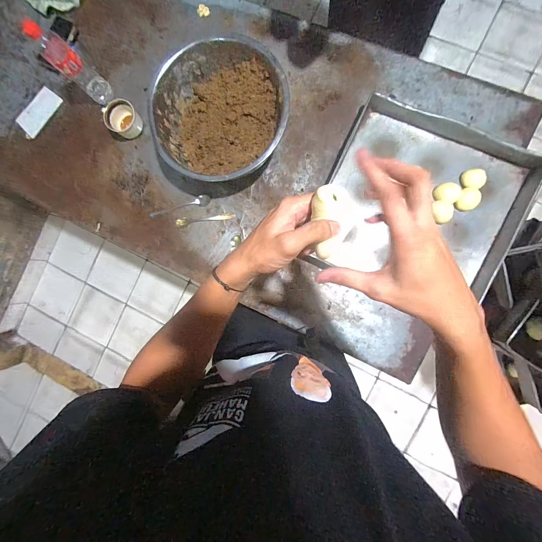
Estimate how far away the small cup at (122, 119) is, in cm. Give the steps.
Opposite edges: (110, 101), (135, 139)
Physical size ≈ 13.2 cm
Apparent size = √((135 - 110)² + (139 - 101)²) = 45 px
Focal length ≈ 260 px
Depth = focal length × physical size / apparent size = 260 × 13.2 / 45 = 76.3 cm
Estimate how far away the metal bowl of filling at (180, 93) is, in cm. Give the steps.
Opposite edges: (220, 36), (220, 182)
Physical size ≈ 38.9 cm
Apparent size = 182 - 36 = 146 px
Depth = focal length × physical size / apparent size = 260 × 38.9 / 146 = 69.3 cm
